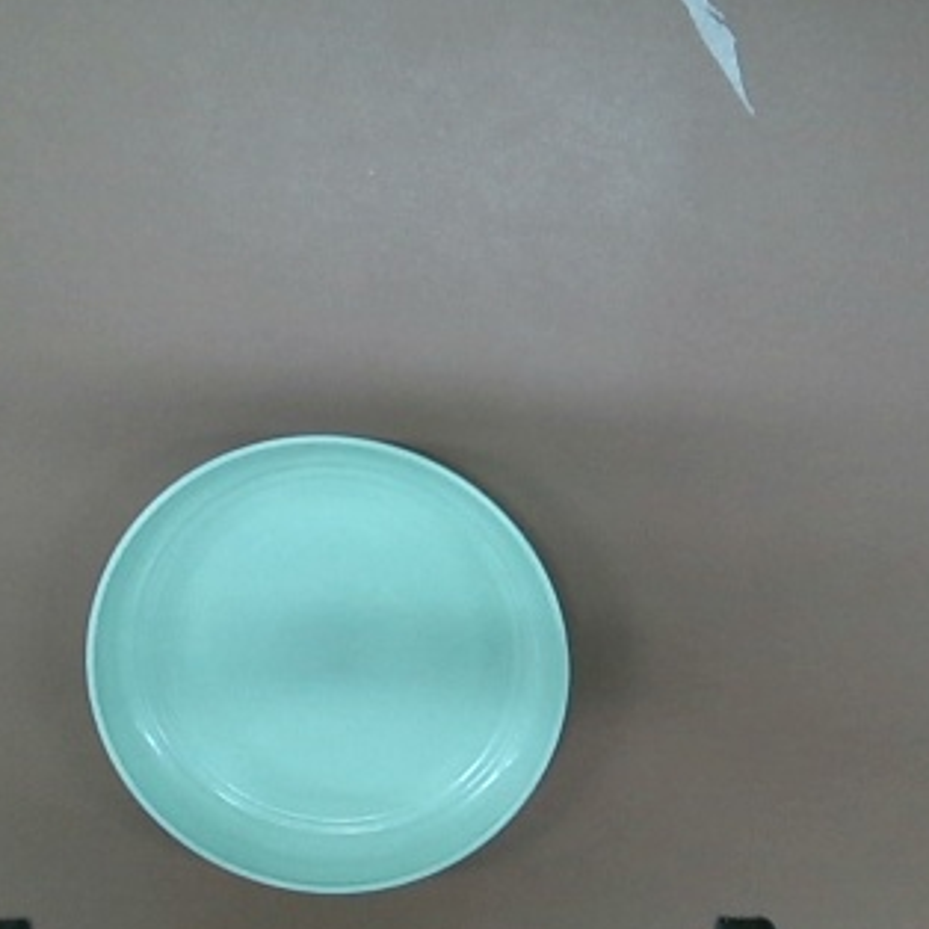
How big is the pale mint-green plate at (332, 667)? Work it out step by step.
Real size: about 19.7 cm
Edges: (161, 499), (496, 833)
Size in the image = sqrt((496 - 161)^2 + (833 - 499)^2) = 473 px
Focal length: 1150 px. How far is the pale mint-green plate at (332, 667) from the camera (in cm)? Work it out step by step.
Distance = focal length * real size / size in the image = 1150 * 19.7 / 473 = 47.9 cm
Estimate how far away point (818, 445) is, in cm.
47.2
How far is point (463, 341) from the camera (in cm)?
46.8
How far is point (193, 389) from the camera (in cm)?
47.5
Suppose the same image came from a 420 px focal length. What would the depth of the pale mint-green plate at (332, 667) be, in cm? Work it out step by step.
Distance = focal length * real size / size in the image = 420 * 19.7 / 473 = 17.5 cm
